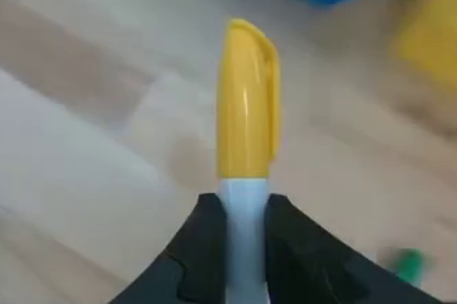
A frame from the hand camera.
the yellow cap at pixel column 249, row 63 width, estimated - 15 millimetres.
